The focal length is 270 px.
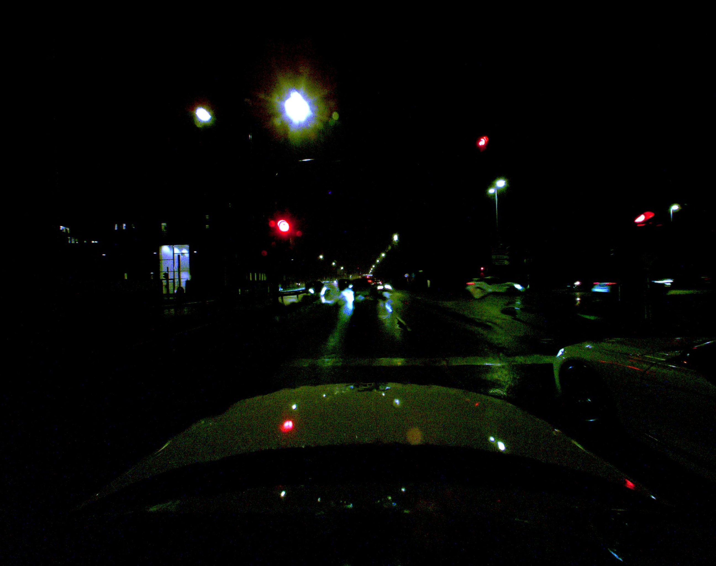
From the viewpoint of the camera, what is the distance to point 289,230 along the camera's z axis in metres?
8.85

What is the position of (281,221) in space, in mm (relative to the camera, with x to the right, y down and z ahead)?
(-2690, -1954, 8828)

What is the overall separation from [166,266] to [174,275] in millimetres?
1068

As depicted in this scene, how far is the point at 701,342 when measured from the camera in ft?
6.48

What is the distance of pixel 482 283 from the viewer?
23.1 m

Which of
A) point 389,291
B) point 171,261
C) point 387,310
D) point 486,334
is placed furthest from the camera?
point 171,261

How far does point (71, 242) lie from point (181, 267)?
30.6 metres

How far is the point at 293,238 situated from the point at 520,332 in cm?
751

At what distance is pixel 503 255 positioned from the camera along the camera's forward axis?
84.0 ft

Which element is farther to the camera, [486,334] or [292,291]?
[292,291]

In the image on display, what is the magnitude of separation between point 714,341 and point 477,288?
2272 centimetres

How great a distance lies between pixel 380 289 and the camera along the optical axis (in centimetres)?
2264

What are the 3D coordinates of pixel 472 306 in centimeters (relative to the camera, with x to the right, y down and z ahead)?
(616, 136, 1507)

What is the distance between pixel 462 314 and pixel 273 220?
8.51 m

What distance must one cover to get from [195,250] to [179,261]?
1592 cm

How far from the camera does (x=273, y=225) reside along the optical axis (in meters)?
8.82

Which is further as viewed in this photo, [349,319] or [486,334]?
[349,319]

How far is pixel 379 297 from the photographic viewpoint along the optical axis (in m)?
22.6

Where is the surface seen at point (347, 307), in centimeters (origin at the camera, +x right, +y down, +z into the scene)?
(-89, 148, 1554)

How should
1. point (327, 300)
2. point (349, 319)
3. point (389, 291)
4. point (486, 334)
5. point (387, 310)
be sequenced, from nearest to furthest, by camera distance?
1. point (486, 334)
2. point (349, 319)
3. point (387, 310)
4. point (327, 300)
5. point (389, 291)

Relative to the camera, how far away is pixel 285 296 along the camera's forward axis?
17685 millimetres

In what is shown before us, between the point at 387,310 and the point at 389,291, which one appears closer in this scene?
the point at 387,310

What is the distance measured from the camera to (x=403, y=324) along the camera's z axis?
9520mm
